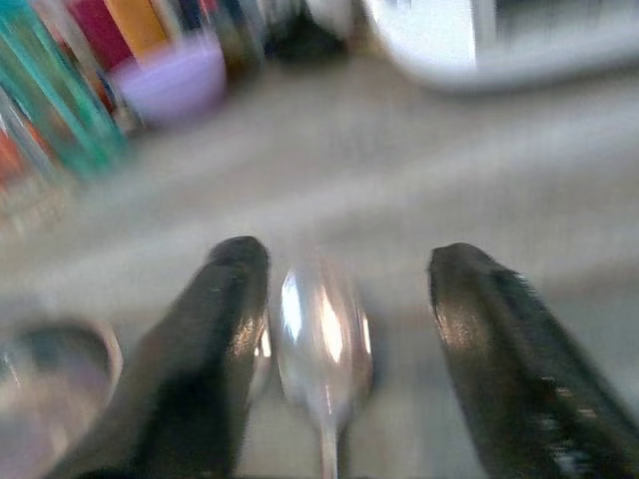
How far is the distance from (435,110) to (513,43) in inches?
2.56

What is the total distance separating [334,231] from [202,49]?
1.065ft

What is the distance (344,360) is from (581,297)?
9.5cm

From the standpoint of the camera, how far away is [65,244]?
330 mm

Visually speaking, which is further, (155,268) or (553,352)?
(155,268)

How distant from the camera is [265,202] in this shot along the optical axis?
28.1cm

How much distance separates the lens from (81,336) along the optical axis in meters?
0.187

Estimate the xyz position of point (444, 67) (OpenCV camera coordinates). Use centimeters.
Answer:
(9.1, -12.1, 29.3)

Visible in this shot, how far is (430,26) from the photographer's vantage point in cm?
29.3

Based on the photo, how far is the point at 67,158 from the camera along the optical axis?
1.377 ft

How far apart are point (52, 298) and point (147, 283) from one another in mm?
77

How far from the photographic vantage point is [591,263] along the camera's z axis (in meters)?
0.166

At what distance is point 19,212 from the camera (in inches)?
15.26

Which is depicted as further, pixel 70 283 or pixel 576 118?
pixel 70 283

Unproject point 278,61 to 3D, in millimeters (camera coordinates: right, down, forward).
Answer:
(-53, -226, 529)

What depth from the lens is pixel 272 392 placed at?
0.541 ft

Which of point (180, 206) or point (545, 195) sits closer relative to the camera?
point (545, 195)

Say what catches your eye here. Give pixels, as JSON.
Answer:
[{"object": "spoon", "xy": [321, 334]}]
